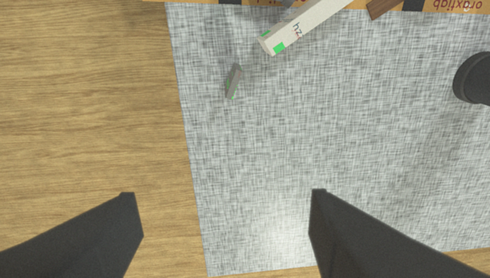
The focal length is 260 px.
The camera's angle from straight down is 25°.
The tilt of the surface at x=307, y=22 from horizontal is 0°.
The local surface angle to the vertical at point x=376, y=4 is 90°.
